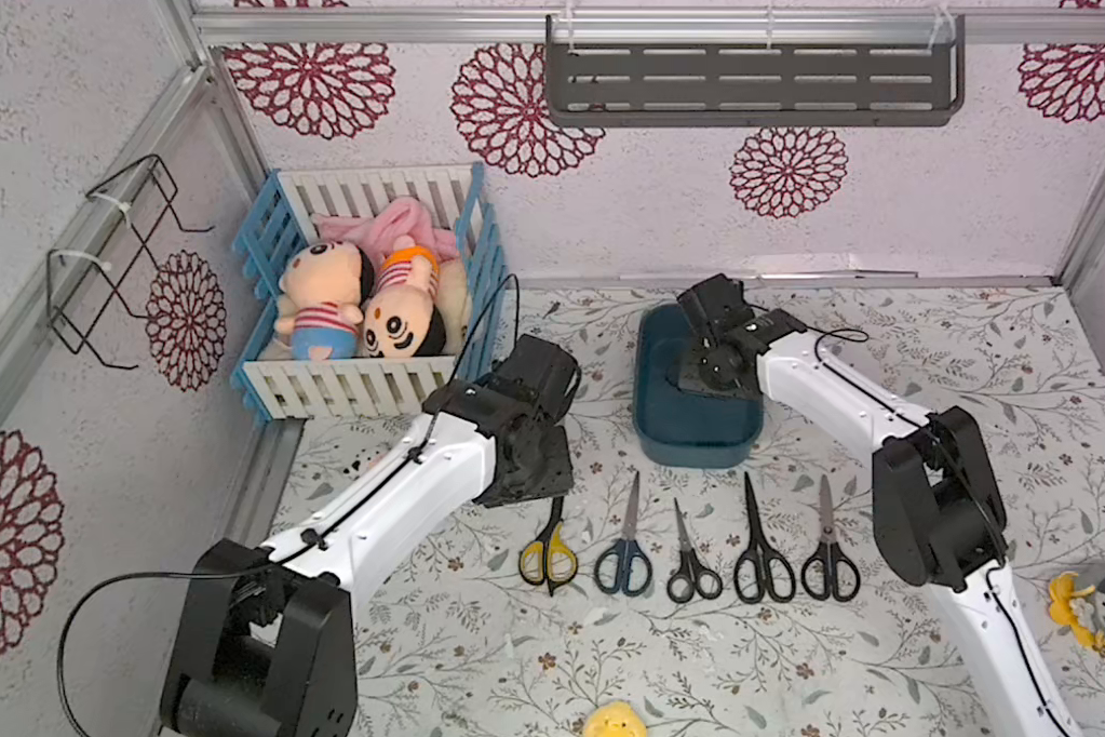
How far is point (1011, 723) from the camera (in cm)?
65.9
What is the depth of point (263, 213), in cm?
109.7
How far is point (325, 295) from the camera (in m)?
1.044
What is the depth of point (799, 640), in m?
0.893
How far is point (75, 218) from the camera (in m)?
0.782
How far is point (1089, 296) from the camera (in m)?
1.251
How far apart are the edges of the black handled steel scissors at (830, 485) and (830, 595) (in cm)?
13.9
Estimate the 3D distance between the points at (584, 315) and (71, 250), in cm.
63.5
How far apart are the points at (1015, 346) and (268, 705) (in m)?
1.057
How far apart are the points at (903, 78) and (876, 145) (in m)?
0.182
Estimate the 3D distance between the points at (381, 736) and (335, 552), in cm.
44.6
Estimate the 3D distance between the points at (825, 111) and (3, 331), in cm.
85.1
